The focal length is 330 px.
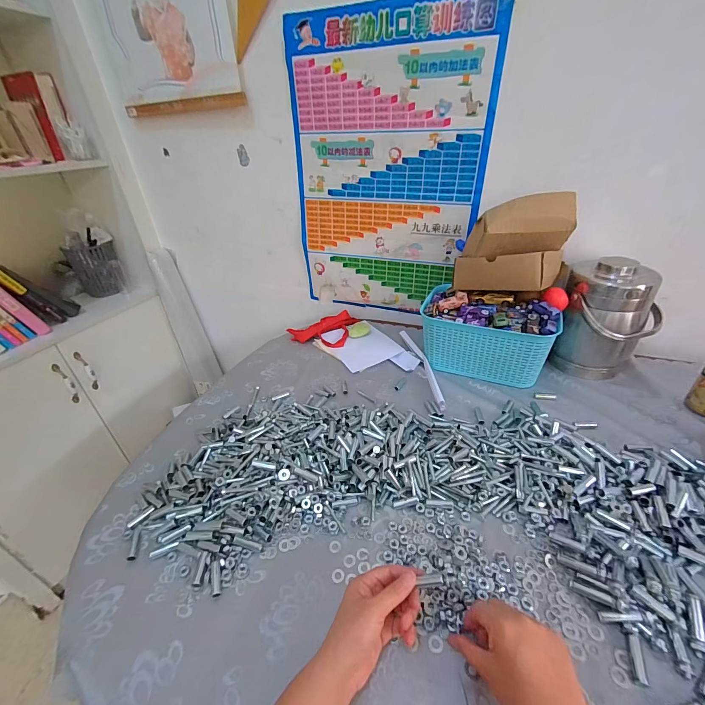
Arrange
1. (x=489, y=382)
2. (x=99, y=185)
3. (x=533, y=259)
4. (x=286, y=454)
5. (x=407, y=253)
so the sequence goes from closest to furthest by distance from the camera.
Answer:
1. (x=286, y=454)
2. (x=533, y=259)
3. (x=489, y=382)
4. (x=407, y=253)
5. (x=99, y=185)

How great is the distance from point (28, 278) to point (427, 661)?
150.3 cm

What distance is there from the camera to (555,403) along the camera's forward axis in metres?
0.673

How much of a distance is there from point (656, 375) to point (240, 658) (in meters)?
0.914

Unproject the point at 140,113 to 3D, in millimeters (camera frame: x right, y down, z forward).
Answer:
(-605, -680, 953)

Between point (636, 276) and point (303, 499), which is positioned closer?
point (303, 499)

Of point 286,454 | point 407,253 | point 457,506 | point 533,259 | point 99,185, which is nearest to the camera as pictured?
point 457,506

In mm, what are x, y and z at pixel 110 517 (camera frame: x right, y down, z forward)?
(-375, 256, 517)

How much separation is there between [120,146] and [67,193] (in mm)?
296

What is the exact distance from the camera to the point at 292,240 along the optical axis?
3.312 feet

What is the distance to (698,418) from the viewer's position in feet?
2.032

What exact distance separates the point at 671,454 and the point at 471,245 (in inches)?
19.57

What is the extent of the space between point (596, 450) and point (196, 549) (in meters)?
0.621

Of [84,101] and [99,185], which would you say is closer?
[84,101]

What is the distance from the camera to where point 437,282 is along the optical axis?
90.0cm

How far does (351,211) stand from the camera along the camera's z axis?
2.903 feet

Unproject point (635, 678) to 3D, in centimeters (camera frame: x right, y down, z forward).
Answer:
(28.5, 32.8, 33.6)

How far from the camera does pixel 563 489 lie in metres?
0.496

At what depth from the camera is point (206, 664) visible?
0.367 m

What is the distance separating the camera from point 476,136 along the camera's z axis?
708 mm

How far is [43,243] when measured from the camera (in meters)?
1.113

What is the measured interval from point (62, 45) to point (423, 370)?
1282mm

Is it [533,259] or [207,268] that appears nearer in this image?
[533,259]
